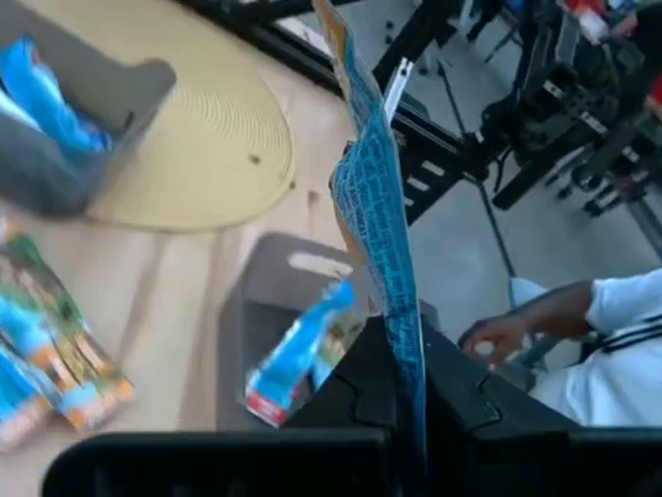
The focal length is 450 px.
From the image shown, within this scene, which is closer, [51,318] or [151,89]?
[51,318]

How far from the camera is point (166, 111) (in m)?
0.475

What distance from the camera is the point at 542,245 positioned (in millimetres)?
2744

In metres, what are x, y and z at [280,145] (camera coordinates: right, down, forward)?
(-0.062, -0.127, 0.556)

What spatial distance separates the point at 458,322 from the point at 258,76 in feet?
4.583

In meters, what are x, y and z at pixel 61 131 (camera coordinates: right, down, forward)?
(-0.202, -0.087, 0.342)

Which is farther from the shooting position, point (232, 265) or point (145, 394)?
point (232, 265)

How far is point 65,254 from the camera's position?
32.6cm

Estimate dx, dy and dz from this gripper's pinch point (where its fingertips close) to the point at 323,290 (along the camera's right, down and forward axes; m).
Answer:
(-0.021, 0.016, 0.279)

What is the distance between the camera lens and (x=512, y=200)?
700 mm

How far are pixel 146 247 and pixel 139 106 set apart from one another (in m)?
0.119

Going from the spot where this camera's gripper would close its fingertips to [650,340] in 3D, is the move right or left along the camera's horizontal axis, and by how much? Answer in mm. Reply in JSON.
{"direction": "right", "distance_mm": 479}

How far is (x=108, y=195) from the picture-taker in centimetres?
37.3

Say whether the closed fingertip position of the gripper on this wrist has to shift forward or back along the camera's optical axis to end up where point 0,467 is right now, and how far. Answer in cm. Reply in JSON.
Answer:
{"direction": "forward", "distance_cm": 13.0}

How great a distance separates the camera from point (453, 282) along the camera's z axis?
6.288ft

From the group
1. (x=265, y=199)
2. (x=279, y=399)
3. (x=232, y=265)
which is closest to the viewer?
(x=279, y=399)

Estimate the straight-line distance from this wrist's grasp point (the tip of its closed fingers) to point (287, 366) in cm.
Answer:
25.0

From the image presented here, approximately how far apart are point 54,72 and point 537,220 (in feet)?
10.036

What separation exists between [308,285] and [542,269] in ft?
8.080

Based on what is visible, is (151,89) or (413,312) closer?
(413,312)

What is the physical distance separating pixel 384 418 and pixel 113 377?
27.3 cm

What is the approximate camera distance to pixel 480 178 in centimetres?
81.7

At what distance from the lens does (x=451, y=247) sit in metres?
2.080

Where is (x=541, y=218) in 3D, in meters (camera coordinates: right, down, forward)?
(1.442, -0.203, 2.995)

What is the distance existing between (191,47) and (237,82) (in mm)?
70

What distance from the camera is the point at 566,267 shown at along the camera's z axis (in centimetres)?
275.6

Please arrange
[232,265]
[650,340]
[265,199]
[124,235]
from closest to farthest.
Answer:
[124,235], [232,265], [265,199], [650,340]
